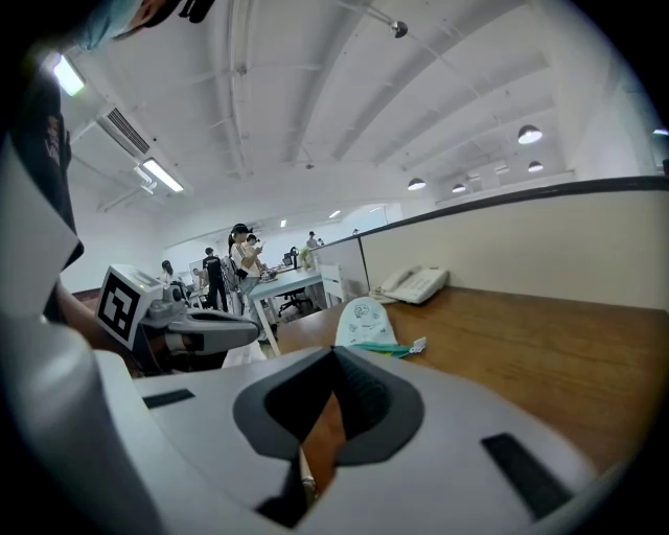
Taking depth into account, the point at (294, 125) and the pouch near (365, 318) are 3.61 meters apart.
Relative to the camera, the pouch near (365, 318) sits at a depth of 0.37 meters.
Measured in 3D, the distance from the point at (277, 248) to the point at (325, 255) is 3.52 meters.
